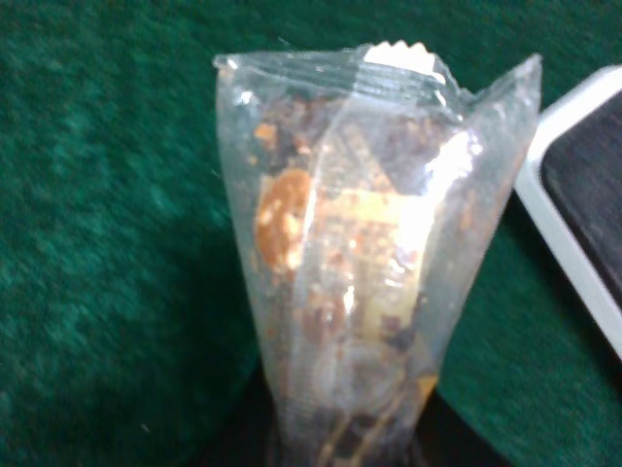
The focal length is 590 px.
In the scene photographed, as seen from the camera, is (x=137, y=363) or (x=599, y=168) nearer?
(x=599, y=168)

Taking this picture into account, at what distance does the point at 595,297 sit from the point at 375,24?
11.7 centimetres

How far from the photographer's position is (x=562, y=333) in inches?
8.75

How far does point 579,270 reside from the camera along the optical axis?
7.85 inches

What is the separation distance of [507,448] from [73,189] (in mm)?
183

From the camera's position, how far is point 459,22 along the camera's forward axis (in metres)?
0.20

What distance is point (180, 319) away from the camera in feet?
0.68

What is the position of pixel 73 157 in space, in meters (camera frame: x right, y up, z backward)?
(-0.079, 0.025, -0.196)

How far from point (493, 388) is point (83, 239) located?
0.16m

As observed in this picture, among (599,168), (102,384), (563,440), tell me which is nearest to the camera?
(599,168)

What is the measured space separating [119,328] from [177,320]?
0.02 meters

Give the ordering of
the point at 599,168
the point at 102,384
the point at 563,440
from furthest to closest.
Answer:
the point at 563,440, the point at 102,384, the point at 599,168

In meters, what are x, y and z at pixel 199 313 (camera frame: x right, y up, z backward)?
(-0.040, -0.028, -0.208)

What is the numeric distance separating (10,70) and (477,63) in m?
0.15

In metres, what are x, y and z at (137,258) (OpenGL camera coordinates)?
(-0.060, -0.008, -0.203)

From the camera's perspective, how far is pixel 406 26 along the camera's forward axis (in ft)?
0.66

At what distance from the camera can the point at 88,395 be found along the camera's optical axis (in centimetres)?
20.8

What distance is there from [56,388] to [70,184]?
0.233 feet

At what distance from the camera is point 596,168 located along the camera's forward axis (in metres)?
0.18

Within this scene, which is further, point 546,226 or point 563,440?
point 563,440

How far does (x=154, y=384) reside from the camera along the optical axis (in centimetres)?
21.0

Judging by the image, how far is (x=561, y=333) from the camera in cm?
22.2

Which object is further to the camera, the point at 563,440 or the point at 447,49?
the point at 563,440
